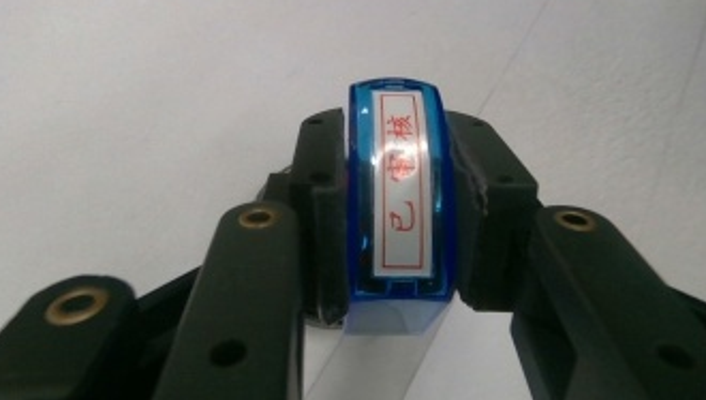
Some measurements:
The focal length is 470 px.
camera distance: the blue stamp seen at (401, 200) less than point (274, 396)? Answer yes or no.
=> No.
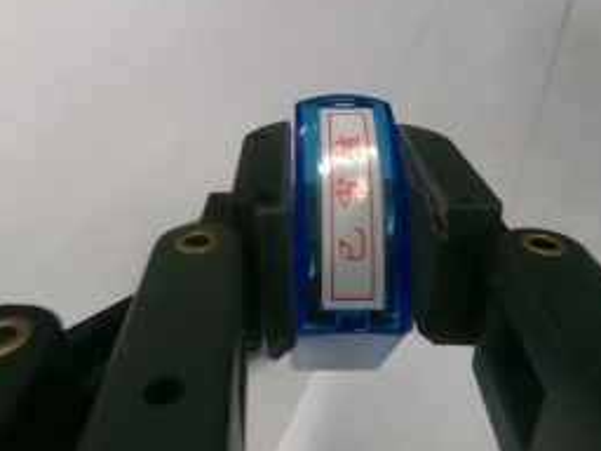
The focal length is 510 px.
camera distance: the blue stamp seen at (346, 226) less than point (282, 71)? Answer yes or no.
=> Yes.
